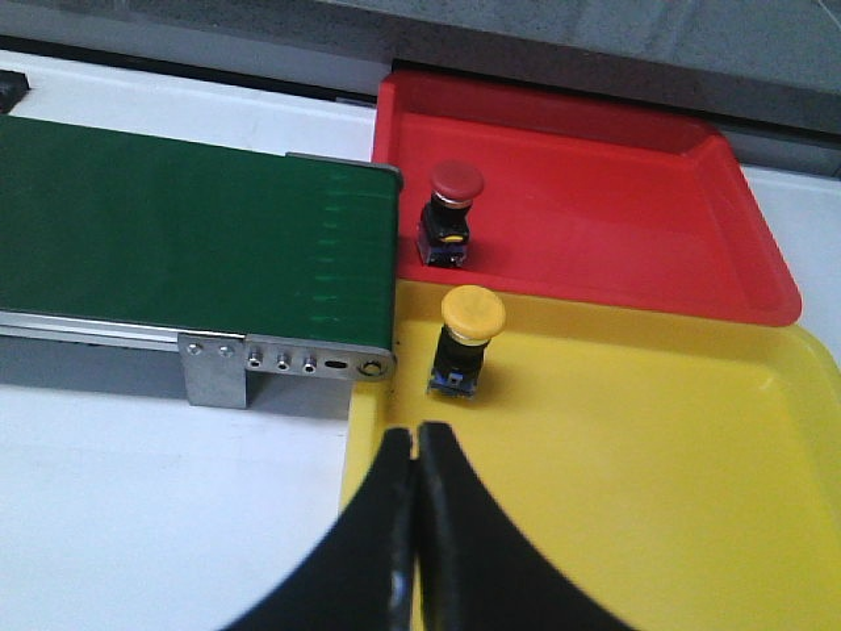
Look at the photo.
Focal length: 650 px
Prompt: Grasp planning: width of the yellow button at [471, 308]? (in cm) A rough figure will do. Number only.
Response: 4

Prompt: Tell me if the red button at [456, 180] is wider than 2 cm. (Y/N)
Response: Y

